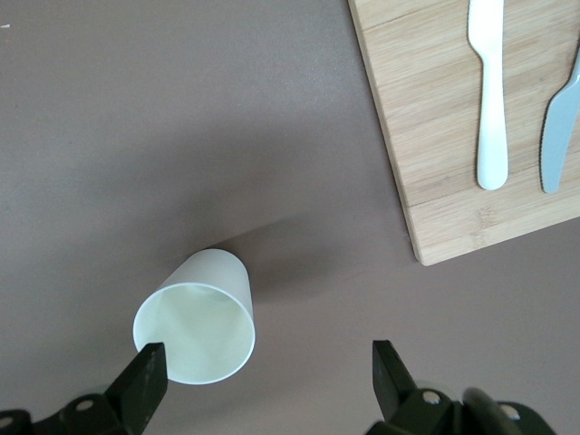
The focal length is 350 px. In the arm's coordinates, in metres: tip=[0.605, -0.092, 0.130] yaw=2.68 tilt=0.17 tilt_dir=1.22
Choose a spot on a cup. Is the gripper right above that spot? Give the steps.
Cup: at (200, 313)
Going straight down, the gripper lands at: (273, 245)
Gap right in the image ~ -0.061 m
Gap up in the image ~ -0.050 m
Image right, in the arm's axes = (cos(yaw), sin(yaw)) = (cos(2.68), sin(2.68)) = (-0.895, 0.445)
Image up, in the arm's axes = (-sin(yaw), cos(yaw)) = (-0.445, -0.895)
Move = gap right * image right + gap up * image up = -0.061 * (-0.895, 0.445) + (-0.050) * (-0.445, -0.895) = (0.077, 0.018) m
Goal = tip + move = (0.605, -0.092) + (0.077, 0.018) = (0.682, -0.074) m
Length of the move = sqrt(0.077**2 + 0.018**2) = 0.079 m
Lined up (within 0.02 m)? 0.079 >= 0.02, so no
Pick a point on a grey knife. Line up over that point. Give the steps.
Grey knife: at (563, 108)
Going straight down, the gripper lands at: (273, 245)
Gap right in the image ~ 0.214 m
Gap up in the image ~ 0.107 m
Image right, in the arm's axes = (cos(yaw), sin(yaw)) = (cos(2.68), sin(2.68)) = (-0.895, 0.445)
Image up, in the arm's axes = (-sin(yaw), cos(yaw)) = (-0.445, -0.895)
Move = gap right * image right + gap up * image up = 0.214 * (-0.895, 0.445) + 0.107 * (-0.445, -0.895) = (-0.239, -0.001) m
Goal = tip + move = (0.605, -0.092) + (-0.239, -0.001) = (0.366, -0.093) m
Length of the move = sqrt((-0.239)**2 + (-0.001)**2) = 0.239 m
Already lined up (within 0.02 m)? 0.239 >= 0.02, so no
